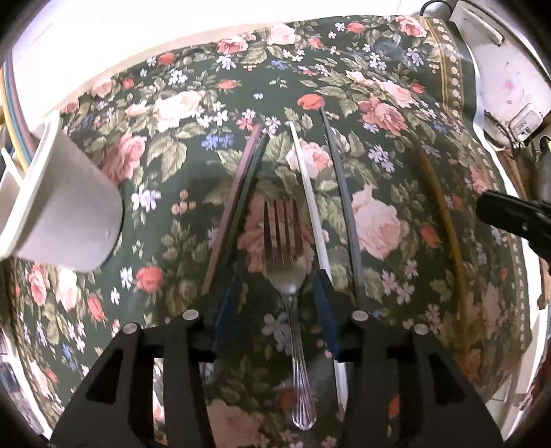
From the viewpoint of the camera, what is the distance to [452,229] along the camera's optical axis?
0.128m

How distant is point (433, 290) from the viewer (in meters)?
0.121

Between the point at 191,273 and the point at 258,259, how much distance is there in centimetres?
4.4

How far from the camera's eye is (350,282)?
0.128 m

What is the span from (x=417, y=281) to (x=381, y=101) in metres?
0.191

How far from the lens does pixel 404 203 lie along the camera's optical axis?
0.460ft

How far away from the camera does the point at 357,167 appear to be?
15.2 centimetres

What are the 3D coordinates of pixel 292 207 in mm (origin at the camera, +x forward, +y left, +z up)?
(143, -11, 10)

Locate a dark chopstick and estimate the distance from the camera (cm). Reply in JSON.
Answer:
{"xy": [238, 213], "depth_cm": 14.0}

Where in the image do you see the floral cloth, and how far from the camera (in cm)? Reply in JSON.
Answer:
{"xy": [379, 103], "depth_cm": 18.7}

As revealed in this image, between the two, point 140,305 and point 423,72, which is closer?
point 140,305

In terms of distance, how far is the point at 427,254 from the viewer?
12.8 centimetres

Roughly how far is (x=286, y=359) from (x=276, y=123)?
0.179 metres

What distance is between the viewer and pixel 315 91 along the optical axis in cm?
18.5

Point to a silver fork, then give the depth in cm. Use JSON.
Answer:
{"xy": [286, 258], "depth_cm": 13.2}

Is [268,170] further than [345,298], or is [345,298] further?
[268,170]

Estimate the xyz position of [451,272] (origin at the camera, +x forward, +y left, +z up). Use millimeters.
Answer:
(123, -142, -40)

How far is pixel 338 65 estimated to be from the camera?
8.26 inches

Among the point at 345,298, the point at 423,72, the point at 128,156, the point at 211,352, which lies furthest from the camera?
the point at 423,72

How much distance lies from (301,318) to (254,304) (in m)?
0.030
